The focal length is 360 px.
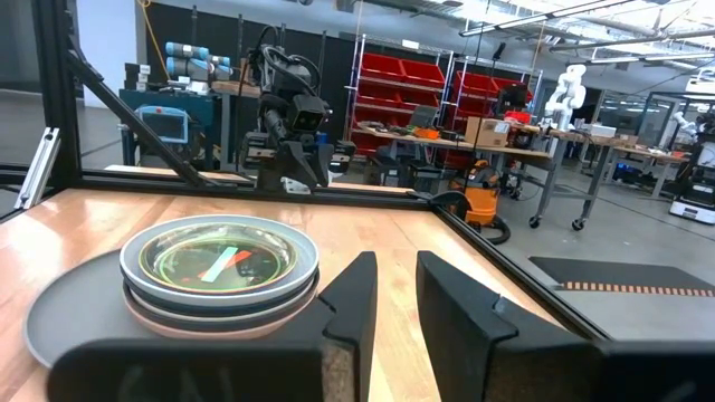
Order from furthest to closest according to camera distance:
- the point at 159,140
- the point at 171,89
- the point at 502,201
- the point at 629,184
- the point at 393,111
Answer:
the point at 629,184 > the point at 502,201 > the point at 393,111 > the point at 171,89 > the point at 159,140

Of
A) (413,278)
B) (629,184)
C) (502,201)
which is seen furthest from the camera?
(629,184)

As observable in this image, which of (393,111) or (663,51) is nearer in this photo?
(393,111)

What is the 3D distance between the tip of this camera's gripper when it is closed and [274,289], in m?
0.231

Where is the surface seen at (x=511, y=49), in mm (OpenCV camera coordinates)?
(2139, -2146, 5042)

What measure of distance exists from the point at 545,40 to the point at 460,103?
1.942m

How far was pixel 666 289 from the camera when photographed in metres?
2.525

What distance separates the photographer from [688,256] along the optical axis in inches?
129.13

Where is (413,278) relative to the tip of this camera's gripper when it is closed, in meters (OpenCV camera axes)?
(0.066, 0.087, 0.391)

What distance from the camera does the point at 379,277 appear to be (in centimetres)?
48.9

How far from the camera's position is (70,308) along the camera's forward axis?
0.326m

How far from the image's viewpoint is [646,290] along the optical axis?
2.463 meters

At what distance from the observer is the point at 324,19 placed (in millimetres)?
4371

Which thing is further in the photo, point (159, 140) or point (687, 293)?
point (687, 293)

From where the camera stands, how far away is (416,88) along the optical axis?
3.982m

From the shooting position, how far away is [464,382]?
0.070 meters

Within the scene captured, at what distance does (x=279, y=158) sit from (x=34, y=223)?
34.5 centimetres

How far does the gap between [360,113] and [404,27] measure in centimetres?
178.7

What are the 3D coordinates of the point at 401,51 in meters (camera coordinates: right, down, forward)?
(0.501, -1.759, 4.209)

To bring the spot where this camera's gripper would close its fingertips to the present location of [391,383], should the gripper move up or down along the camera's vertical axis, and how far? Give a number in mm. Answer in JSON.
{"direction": "down", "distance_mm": 138}

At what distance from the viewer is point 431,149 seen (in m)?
3.573

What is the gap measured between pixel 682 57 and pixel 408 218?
6.237 meters

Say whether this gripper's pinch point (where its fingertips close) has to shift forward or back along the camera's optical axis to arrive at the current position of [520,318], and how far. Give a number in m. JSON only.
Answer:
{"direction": "back", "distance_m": 0.044}

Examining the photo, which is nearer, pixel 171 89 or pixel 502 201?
pixel 171 89

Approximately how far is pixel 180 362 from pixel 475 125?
11.209 ft

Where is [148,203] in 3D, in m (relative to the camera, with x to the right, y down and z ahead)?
(-0.362, 0.002, 0.618)

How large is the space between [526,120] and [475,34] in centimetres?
199.5
